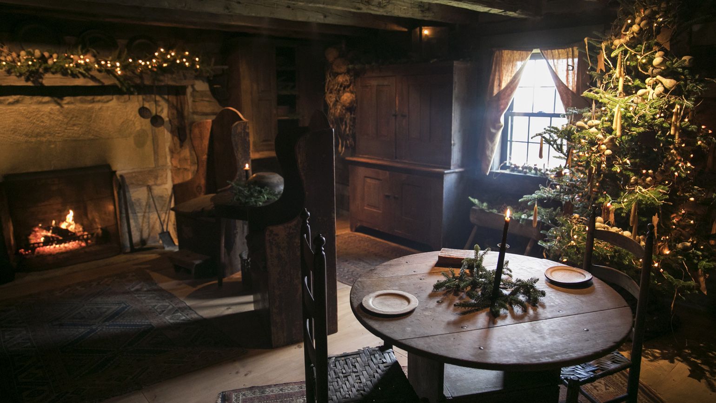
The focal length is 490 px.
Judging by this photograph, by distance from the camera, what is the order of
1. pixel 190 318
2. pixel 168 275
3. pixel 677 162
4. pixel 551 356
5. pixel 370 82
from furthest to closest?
pixel 370 82
pixel 168 275
pixel 190 318
pixel 677 162
pixel 551 356

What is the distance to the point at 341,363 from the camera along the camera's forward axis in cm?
218

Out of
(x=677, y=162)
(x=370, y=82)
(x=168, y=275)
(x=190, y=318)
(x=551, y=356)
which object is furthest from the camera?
(x=370, y=82)

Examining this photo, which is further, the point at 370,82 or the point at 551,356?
the point at 370,82

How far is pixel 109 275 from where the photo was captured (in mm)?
4578

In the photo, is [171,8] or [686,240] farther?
[171,8]

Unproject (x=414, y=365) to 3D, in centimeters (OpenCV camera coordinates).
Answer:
(27, 77, 233)

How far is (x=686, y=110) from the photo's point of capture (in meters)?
3.05

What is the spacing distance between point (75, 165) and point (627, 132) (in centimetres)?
498

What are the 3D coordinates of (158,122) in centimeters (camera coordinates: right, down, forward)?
(-219, -87, 540)

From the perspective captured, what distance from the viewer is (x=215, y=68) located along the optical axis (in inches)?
219

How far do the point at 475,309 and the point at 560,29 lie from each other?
333 centimetres

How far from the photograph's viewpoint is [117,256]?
5148 mm

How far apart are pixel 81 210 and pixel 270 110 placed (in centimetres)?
238

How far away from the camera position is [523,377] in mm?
2066

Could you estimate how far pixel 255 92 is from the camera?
5867 millimetres

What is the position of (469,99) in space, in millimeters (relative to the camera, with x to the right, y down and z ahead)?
(1138, -1039, 5004)

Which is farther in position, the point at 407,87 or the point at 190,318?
the point at 407,87

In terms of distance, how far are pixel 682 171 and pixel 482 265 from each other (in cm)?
167

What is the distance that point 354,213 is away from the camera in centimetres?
597

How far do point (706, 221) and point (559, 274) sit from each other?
1558 millimetres

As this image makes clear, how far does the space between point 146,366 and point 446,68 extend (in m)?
3.63

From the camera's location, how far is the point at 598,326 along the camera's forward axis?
185cm
